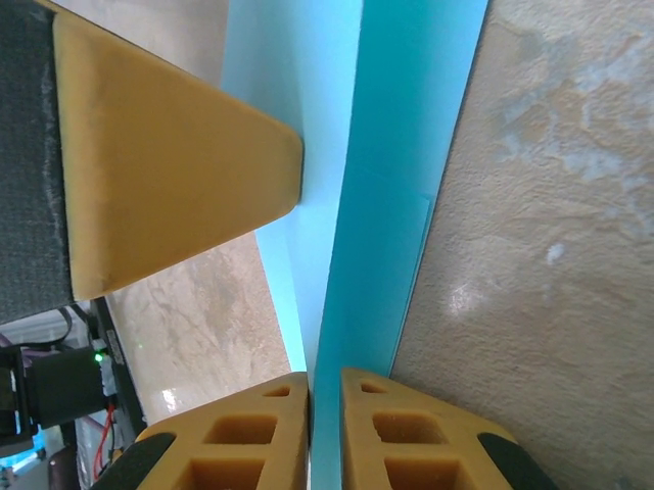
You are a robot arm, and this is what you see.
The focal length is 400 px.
How much must you move, and which ways, to put your fingers on the paper seen at [393, 153]? right: 12 mm, up: 53 mm, forward: 6 mm
